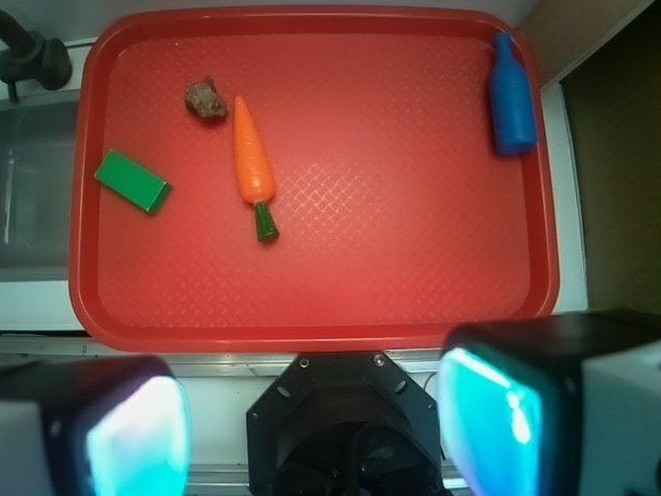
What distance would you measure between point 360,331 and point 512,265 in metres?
0.143

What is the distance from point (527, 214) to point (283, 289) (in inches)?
8.67

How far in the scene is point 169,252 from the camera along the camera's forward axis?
0.933 feet

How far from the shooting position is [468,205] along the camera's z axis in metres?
0.302

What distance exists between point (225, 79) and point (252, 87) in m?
0.025

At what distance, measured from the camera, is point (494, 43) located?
31.0 centimetres

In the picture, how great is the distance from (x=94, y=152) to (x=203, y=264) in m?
0.140

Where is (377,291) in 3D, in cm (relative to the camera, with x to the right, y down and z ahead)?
(3.9, 3.6, 29.1)

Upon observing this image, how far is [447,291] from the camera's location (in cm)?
29.4

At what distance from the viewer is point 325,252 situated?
0.292m

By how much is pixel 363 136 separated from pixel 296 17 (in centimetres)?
12.0

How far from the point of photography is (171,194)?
0.289m

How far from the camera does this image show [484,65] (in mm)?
316

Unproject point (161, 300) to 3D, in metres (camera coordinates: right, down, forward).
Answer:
(-0.140, 0.044, 0.280)

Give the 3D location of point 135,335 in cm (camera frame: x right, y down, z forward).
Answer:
(-15.8, 7.1, 26.8)

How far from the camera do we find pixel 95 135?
0.938 ft

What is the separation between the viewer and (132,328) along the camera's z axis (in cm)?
27.5

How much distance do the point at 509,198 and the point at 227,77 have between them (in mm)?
270
